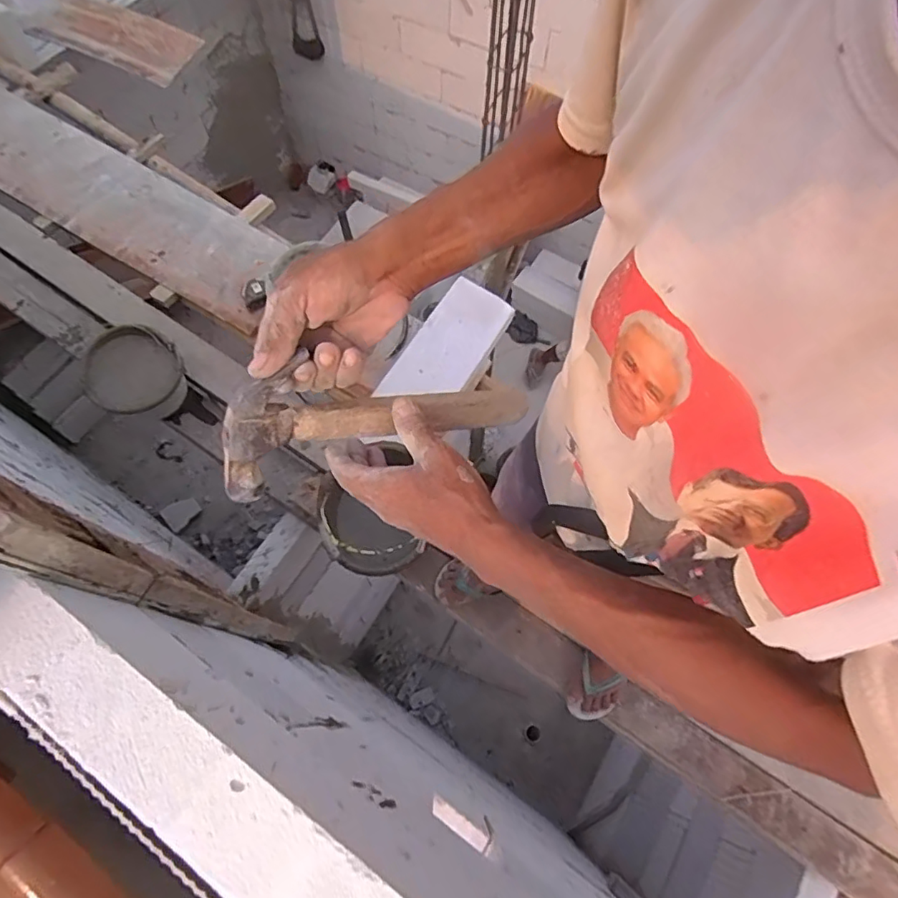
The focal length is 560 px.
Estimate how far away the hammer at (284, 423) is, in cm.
49.1
